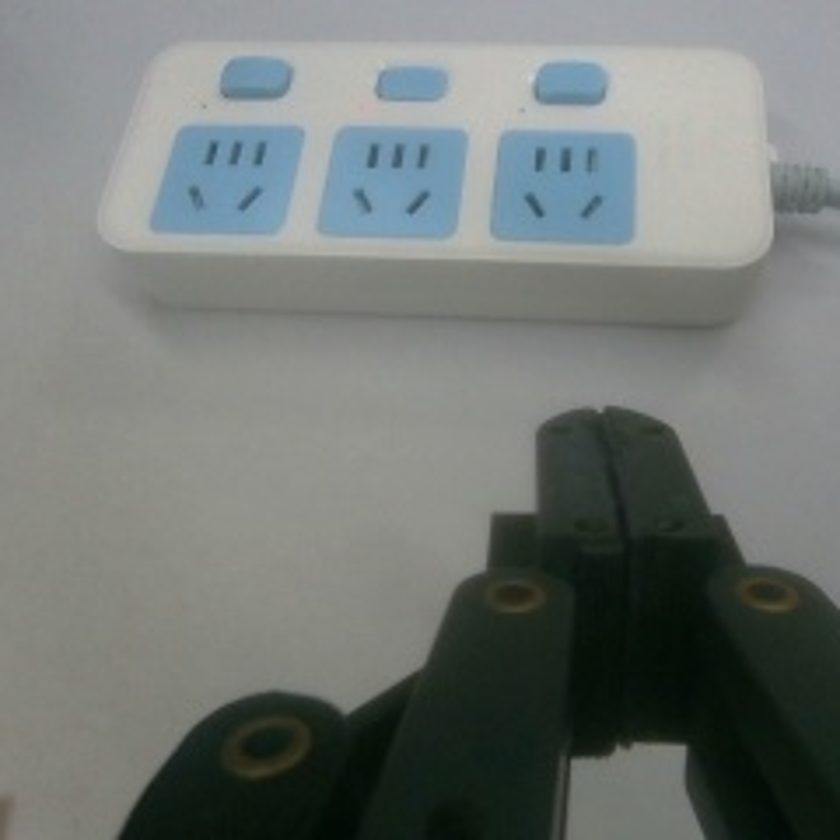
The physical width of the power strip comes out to 73 mm.
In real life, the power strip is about 164 mm long.
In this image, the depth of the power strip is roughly 188 mm.
